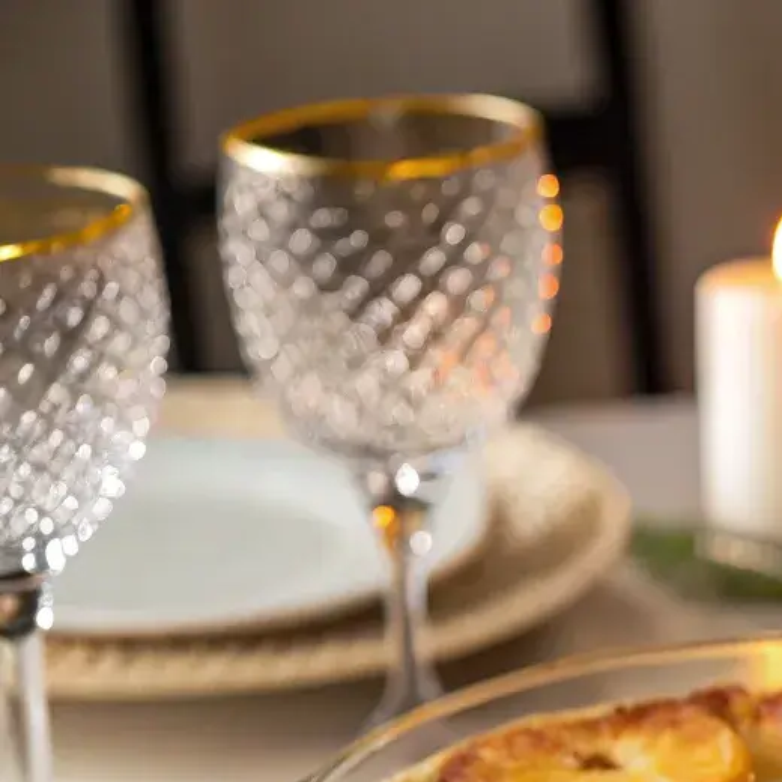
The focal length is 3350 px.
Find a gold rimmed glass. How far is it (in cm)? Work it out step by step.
Pixel: (394, 300)
Endpoints: (385, 101), (408, 706)
Apparent size = sqrt((408 - 385)^2 + (706 - 101)^2) = 605 px
Real size: about 17.5 cm
Distance from the camera = focal length * real size / apparent size = 3350 * 17.5 / 605 = 96.9 cm
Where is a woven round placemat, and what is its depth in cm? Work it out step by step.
Pixel: (463, 606)
Endpoints: (48, 662), (630, 510)
Apparent size = sqrt((630 - 48)^2 + (662 - 510)^2) = 602 px
Real size: about 18.9 cm
Distance from the camera = focal length * real size / apparent size = 3350 * 18.9 / 602 = 105.2 cm
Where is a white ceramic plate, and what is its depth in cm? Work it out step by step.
Pixel: (242, 543)
Endpoints: (63, 572), (486, 504)
Apparent size = sqrt((486 - 63)^2 + (572 - 504)^2) = 428 px
Real size: about 13.8 cm
Distance from the camera = focal length * real size / apparent size = 3350 * 13.8 / 428 = 108.0 cm
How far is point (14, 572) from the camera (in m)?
0.875
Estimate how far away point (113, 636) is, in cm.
99.3
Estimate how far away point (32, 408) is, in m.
0.849
